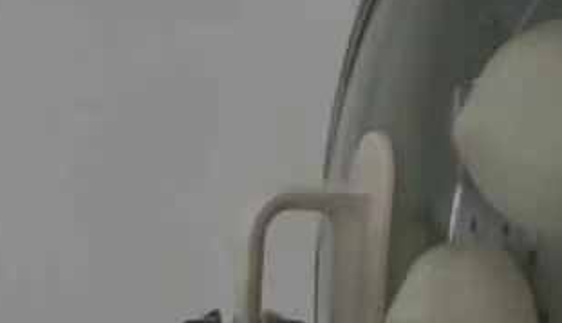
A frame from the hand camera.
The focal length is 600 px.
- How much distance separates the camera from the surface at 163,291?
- Approx. 0.500 meters
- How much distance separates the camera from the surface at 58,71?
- Approx. 0.476 meters
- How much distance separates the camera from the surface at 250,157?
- Approx. 0.508 meters
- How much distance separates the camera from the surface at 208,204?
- Approx. 0.507 meters
